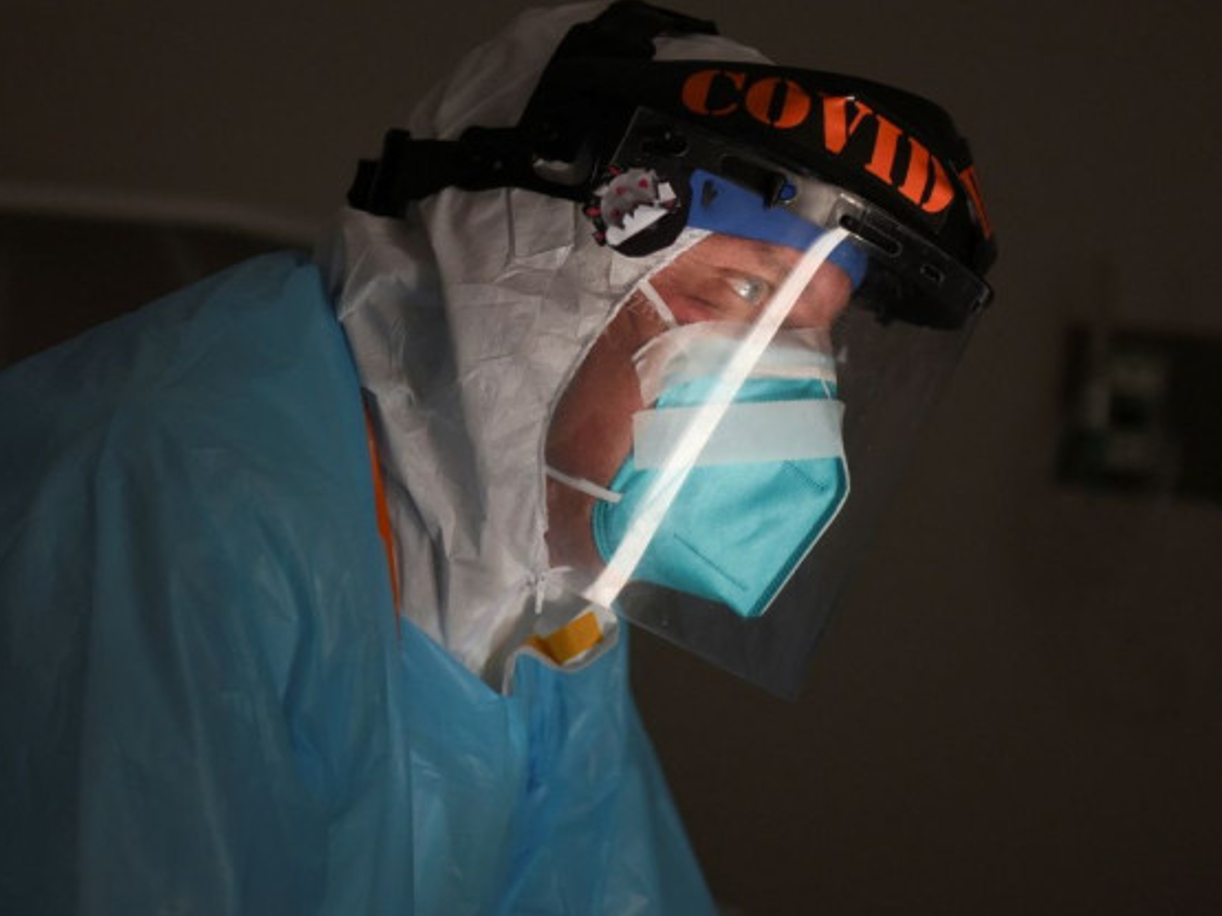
Prompt: Give me the direct distance from the face shield near (701, 326) to the white protective hood near (483, 353). In inches, please.
Response: about 4.2 in

Prompt: wondering how long the black headband of face shield near (635, 84) is
In inches, please.
Response: about 10.7 in

Prompt: Looking at this photo, what's the depth of the face shield near (701, 326)? In inches, please.
Response: about 33.3 in

